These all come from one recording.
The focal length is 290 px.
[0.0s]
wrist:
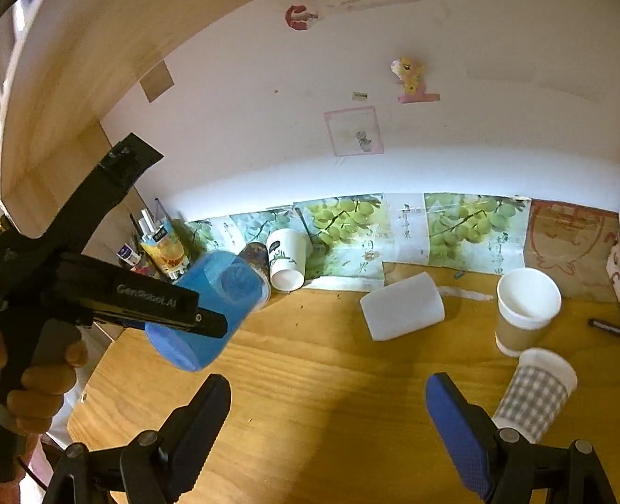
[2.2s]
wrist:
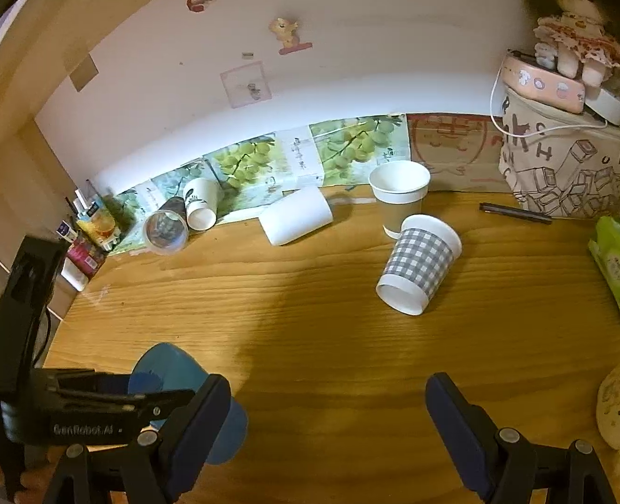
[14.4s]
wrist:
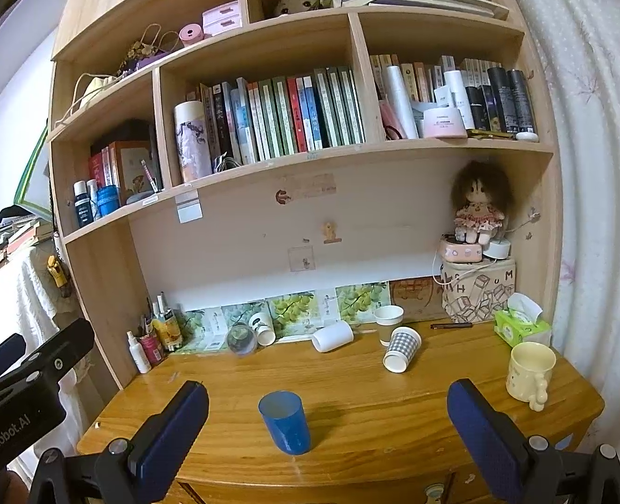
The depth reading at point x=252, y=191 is 78.6 centimeters.
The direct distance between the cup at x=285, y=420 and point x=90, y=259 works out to 68.6 centimeters.
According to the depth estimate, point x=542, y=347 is 38.2 centimeters from the camera.
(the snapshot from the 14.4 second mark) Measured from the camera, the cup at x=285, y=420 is 35.8 centimeters away.
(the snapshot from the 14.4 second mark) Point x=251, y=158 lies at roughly 60.5 centimeters from the camera.
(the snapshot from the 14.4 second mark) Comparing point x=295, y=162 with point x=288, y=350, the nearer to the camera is point x=295, y=162.
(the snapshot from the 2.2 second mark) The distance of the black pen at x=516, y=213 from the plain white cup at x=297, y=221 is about 30.5 centimeters.
